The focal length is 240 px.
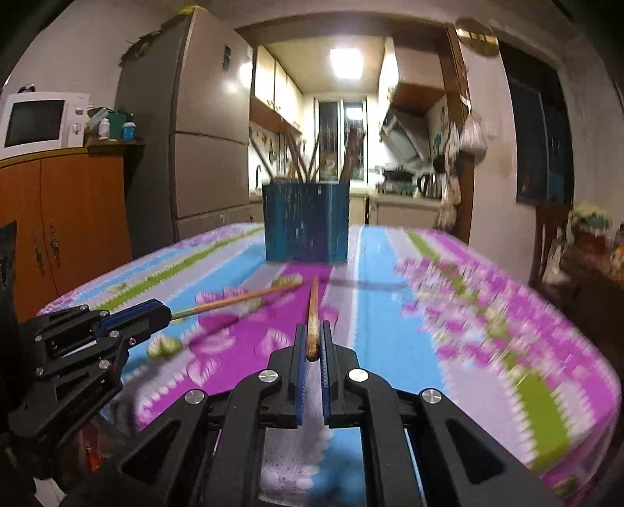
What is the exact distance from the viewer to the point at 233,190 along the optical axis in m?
1.137

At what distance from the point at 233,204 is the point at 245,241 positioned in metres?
0.672

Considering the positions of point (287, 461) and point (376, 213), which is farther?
point (376, 213)

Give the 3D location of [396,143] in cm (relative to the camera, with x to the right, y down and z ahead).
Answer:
(98.5, -141.0, 240.1)

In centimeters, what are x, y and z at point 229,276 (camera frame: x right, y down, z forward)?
(-12.5, 1.7, 35.4)

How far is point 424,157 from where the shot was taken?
1.871 metres

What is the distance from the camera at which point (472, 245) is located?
3.992 feet

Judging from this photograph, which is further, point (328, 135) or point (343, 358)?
point (328, 135)

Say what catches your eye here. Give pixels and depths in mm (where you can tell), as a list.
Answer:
- table (390, 249): 490 mm
- fridge (202, 136): 843 mm
- orange cabinet (58, 222)
- microwave (39, 121)

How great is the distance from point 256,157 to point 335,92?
5.407 feet

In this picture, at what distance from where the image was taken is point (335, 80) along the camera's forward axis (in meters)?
2.482

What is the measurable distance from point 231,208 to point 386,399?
1212 millimetres

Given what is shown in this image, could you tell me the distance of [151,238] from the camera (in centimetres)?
88.5

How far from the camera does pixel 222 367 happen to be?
0.544ft

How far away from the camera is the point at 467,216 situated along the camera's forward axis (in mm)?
1193

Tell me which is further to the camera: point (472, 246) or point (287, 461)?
point (472, 246)

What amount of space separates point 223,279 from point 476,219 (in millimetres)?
1417

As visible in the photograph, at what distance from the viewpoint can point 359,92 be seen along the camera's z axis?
110.65 inches
